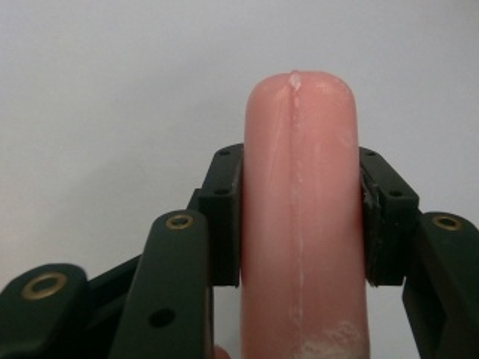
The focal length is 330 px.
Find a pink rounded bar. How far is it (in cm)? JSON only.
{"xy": [303, 299], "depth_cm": 7.3}
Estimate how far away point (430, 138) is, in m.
0.219
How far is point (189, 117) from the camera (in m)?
0.200
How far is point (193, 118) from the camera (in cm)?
20.0
